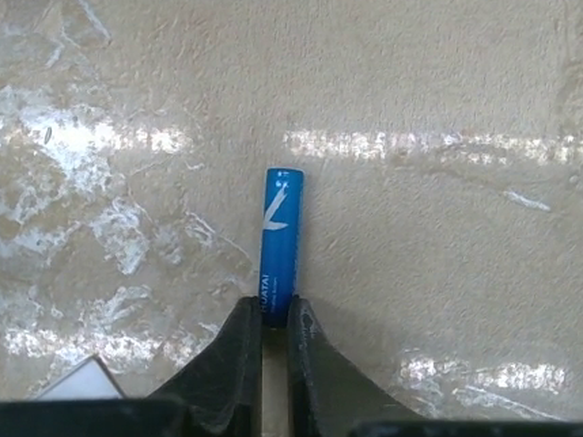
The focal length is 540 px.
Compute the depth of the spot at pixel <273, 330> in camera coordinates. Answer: about 15.2 centimeters
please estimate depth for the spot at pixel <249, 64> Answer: about 15.3 centimeters
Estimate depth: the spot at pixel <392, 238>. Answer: about 14.9 centimeters
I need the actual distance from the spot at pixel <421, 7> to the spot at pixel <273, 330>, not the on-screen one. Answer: about 9.8 centimeters
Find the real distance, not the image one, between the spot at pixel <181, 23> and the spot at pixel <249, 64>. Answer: about 2.3 centimeters
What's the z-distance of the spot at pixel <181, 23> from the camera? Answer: about 15.4 centimeters
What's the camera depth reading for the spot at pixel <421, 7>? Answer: about 14.9 centimeters
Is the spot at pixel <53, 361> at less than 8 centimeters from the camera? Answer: no
